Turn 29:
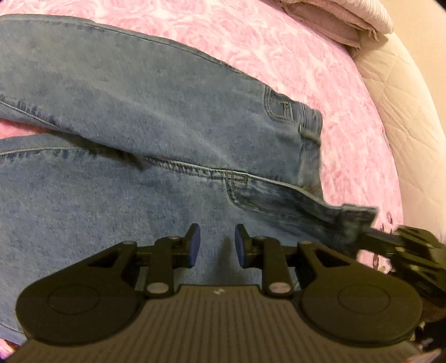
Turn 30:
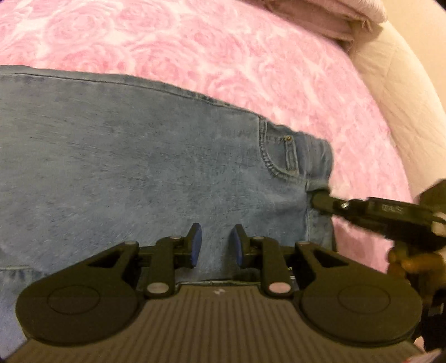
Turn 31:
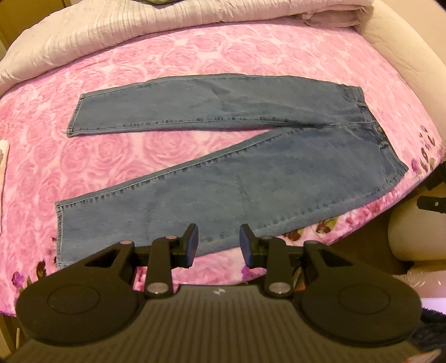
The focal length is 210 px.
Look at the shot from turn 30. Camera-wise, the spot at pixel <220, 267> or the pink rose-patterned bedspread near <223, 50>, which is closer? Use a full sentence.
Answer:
Checking the spot at pixel <220, 267> against the pink rose-patterned bedspread near <223, 50>, the one with less depth is the spot at pixel <220, 267>.
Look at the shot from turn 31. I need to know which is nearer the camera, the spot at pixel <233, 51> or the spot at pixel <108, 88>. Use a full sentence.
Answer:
Between the spot at pixel <233, 51> and the spot at pixel <108, 88>, the lens is nearest to the spot at pixel <108, 88>.
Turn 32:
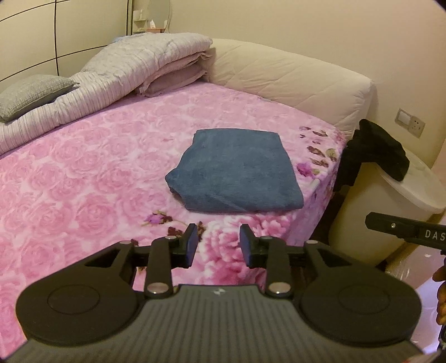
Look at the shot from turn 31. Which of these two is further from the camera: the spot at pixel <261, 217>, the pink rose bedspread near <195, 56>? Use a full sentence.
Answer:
Of the spot at pixel <261, 217> and the pink rose bedspread near <195, 56>, the one farther from the camera is the pink rose bedspread near <195, 56>.
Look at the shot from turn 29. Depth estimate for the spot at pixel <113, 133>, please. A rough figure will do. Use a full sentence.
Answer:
The depth of the spot at pixel <113, 133> is 17 cm.
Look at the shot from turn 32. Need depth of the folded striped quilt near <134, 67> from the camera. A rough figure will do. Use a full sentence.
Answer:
The distance between the lens and the folded striped quilt near <134, 67> is 73 cm.
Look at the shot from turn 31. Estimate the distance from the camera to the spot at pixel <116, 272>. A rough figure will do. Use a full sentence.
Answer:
The camera sees the spot at pixel <116, 272> at a depth of 6 cm.
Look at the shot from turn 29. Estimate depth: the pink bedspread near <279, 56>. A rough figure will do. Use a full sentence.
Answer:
Measured from the camera, the pink bedspread near <279, 56> is 36 cm away.
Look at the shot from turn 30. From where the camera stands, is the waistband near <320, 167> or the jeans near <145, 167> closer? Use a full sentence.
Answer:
When the waistband near <320, 167> and the jeans near <145, 167> are compared by distance to the camera, the closer is the jeans.
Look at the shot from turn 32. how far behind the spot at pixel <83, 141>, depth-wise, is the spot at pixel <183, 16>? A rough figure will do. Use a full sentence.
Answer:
The distance from the camera to the spot at pixel <183, 16> exceeds that to the spot at pixel <83, 141> by 59 cm.
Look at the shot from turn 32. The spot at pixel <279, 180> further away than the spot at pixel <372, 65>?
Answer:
Nope.
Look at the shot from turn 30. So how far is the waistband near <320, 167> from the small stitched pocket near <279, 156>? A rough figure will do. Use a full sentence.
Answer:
The estimated distance from the small stitched pocket near <279, 156> to the waistband near <320, 167> is 6 cm.
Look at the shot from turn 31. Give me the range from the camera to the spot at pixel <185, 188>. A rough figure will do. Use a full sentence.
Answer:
The distance between the lens and the spot at pixel <185, 188> is 41 cm.
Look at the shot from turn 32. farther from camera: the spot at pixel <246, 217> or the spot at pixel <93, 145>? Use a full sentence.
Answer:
Comparing the spot at pixel <93, 145> and the spot at pixel <246, 217>, the more distant object is the spot at pixel <93, 145>.
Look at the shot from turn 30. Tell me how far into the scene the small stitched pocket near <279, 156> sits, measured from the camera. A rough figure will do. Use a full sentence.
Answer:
The estimated depth of the small stitched pocket near <279, 156> from the camera is 24 cm.
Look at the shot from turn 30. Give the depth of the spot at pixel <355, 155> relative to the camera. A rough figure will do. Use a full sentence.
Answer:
The scene depth at the spot at pixel <355, 155> is 35 cm.
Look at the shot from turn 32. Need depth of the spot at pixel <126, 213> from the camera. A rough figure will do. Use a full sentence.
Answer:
The distance from the camera to the spot at pixel <126, 213> comes out to 38 cm.
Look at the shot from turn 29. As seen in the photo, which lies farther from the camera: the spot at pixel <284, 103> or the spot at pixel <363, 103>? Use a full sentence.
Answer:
Checking the spot at pixel <284, 103> against the spot at pixel <363, 103>, the farther from the camera turns out to be the spot at pixel <363, 103>.
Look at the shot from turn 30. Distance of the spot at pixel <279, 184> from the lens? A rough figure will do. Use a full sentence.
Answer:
The depth of the spot at pixel <279, 184> is 22 cm.
